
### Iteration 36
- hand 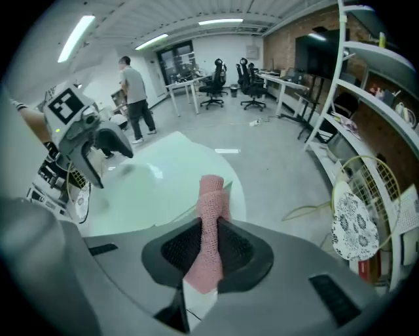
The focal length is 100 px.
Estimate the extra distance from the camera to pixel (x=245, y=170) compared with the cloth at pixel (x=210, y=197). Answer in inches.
37.0 inches

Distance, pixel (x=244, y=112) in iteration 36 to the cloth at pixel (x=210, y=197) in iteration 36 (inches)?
91.6 inches

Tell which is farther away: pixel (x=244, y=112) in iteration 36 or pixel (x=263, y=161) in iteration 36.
Pixel (x=244, y=112) in iteration 36


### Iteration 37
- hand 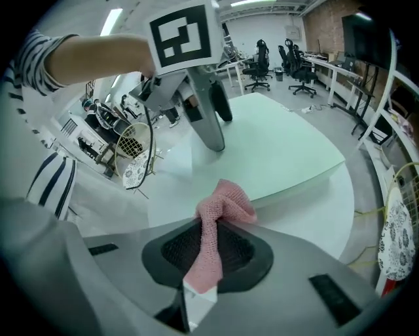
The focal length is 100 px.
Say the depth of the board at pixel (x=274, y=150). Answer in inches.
5.1 inches

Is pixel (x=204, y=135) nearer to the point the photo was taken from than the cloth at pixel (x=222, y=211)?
No

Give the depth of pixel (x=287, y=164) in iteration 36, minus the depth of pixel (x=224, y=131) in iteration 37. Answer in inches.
32.8 inches

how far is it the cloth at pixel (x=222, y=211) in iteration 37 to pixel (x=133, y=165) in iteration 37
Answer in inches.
40.6 inches

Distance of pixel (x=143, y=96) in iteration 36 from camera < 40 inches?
No

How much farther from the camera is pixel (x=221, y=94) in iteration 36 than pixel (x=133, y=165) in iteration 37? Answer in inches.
91.1 inches

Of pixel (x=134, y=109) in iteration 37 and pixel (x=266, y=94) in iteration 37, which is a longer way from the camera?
Pixel (x=134, y=109) in iteration 37

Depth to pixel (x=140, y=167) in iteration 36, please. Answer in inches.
8.3 inches

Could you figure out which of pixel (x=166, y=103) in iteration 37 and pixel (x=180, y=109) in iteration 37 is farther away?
Pixel (x=180, y=109) in iteration 37

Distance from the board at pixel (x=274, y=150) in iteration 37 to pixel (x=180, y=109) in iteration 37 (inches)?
133.0 inches

